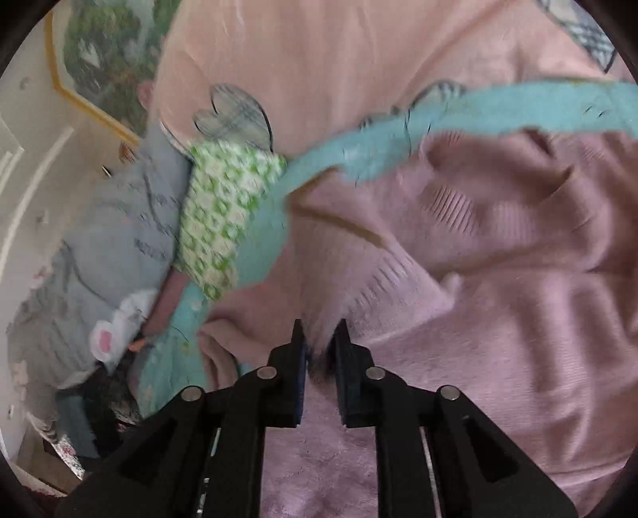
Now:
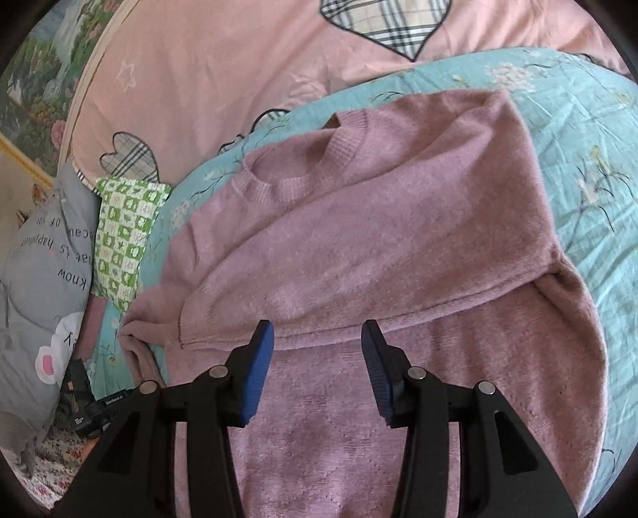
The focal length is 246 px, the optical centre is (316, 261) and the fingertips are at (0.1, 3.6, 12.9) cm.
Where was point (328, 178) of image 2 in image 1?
[564, 231]
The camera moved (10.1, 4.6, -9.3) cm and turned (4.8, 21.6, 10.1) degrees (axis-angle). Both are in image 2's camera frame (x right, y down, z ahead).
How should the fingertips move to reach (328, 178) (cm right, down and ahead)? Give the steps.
Same point in image 1: (564, 231)
Lens distortion: too large to triangulate
Depth ≈ 24.0 cm
Right of the camera ≈ 1.3 cm
Down from the camera ≈ -8.5 cm
Offset = (right, down, depth) − fingertips = (1.3, -8.5, 24.0) − (0.1, 3.6, 12.9) = (1.2, -12.1, 11.1) cm
If I closed now, would that point be between the fingertips? no
